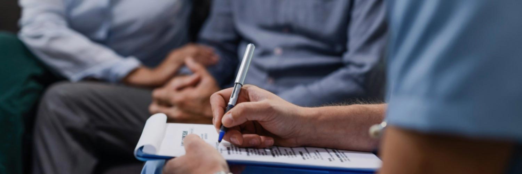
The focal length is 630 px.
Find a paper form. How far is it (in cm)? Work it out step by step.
Location: (249, 155)
Edge pixels: (142, 134), (380, 163)
Apparent span = √((380 - 142)² + (163 - 134)²) = 240 px
Physical span ≈ 29.1 cm
Depth = focal length · physical span / apparent span = 630 · 29.1 / 240 = 76.4 cm
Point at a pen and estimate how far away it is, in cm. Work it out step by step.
Location: (237, 84)
Edge pixels: (218, 143), (251, 43)
Apparent span = √((251 - 218)² + (143 - 43)²) = 105 px
Physical span ≈ 13.7 cm
Depth = focal length · physical span / apparent span = 630 · 13.7 / 105 = 82.2 cm
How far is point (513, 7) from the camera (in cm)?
51.0
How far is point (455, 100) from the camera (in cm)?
52.7
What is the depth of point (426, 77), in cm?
53.2
